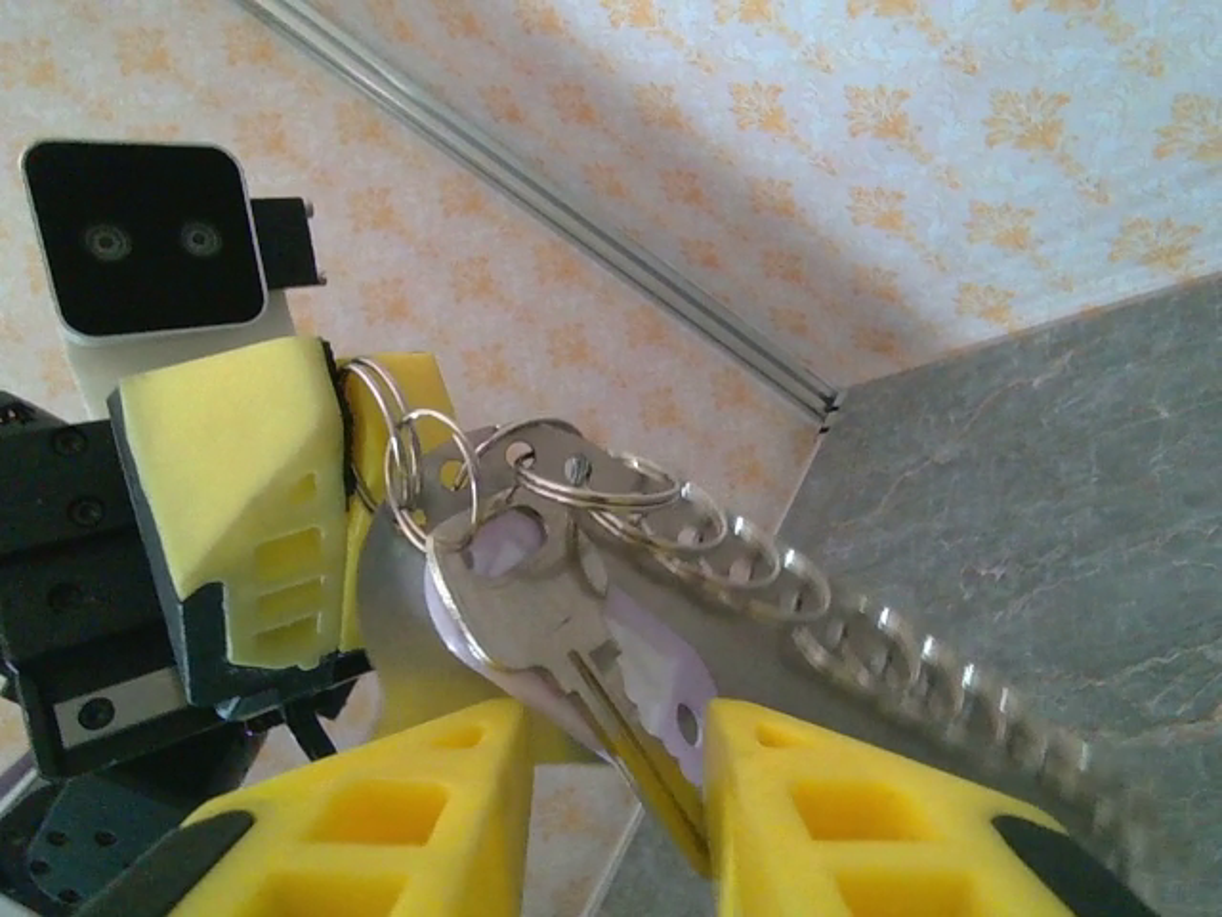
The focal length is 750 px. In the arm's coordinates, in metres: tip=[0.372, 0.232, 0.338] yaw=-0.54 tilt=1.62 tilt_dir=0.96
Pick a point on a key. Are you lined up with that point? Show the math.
Key: at (526, 593)
Going straight down, the gripper lands at: (621, 733)
Offset right in the picture ≈ 0.006 m, ignoring height (the point only appears left of the landing spot because of the viewpoint)
Offset up in the picture ≈ 0.005 m
Picture right, in the arm's axes = (cos(yaw), sin(yaw)) = (cos(-0.54), sin(-0.54)) = (0.858, -0.514)
Picture up, in the arm's axes = (-sin(yaw), cos(yaw)) = (0.514, 0.858)
Move = offset right · picture right + offset up · picture up = 0.006 · (0.858, -0.514) + 0.005 · (0.514, 0.858) = (0.008, 0.001) m
New position = tip + move = (0.372, 0.232) + (0.008, 0.001) = (0.380, 0.233) m
Distance to move = √(0.008² + 0.001²) = 0.008 m
Lined up (within 0.02 m)? 0.008 < 0.02, so yes
